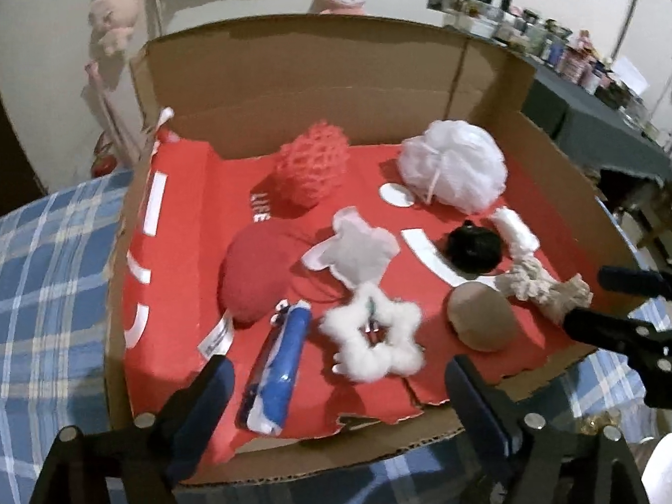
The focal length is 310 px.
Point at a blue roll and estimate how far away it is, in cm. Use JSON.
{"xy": [267, 415], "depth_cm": 13.2}
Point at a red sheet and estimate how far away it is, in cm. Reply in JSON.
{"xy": [206, 194], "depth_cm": 21.7}
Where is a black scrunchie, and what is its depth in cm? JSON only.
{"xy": [472, 248], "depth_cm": 20.2}
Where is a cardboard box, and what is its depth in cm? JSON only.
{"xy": [248, 84], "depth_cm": 21.0}
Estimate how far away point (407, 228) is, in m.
0.239
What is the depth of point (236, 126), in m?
0.241
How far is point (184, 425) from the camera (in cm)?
6.7
